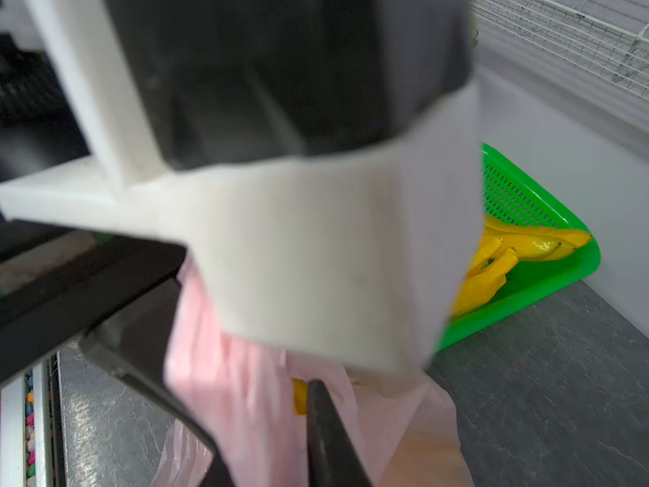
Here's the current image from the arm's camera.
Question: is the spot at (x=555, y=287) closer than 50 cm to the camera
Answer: yes

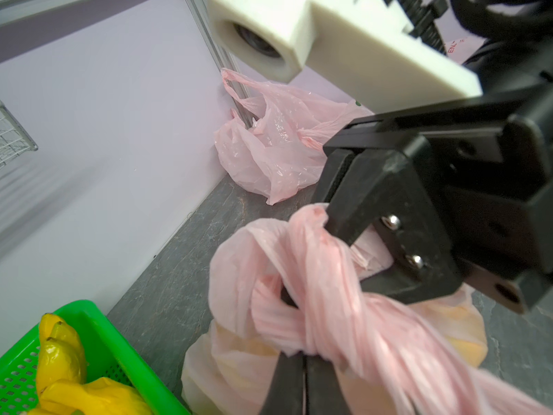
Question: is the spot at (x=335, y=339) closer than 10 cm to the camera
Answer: yes

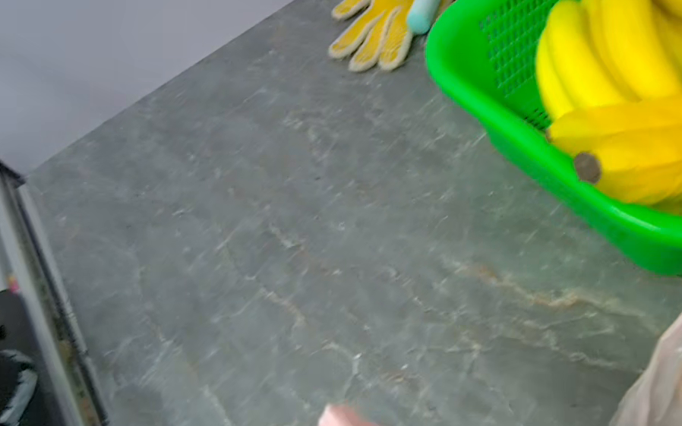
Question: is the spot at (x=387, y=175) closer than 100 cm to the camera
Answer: yes

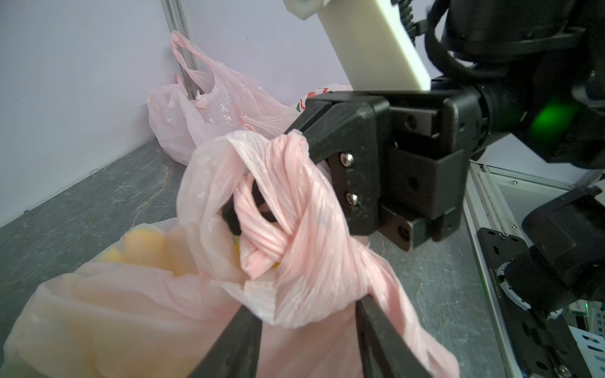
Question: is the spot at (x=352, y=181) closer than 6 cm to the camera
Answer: no

